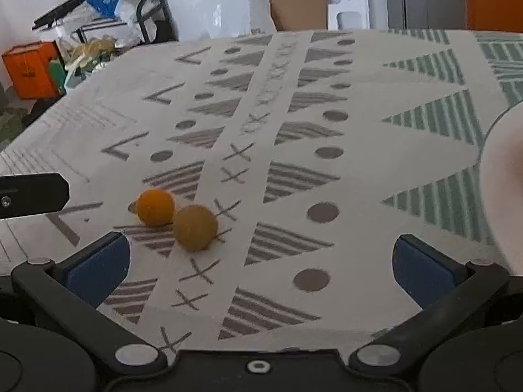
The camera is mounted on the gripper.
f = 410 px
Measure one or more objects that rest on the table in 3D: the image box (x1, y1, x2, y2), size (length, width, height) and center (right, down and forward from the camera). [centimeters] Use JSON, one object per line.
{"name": "brown round fruit", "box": [173, 205, 218, 252], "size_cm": [2.4, 1.8, 2.0], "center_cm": [-3.8, 2.1, 24.2]}

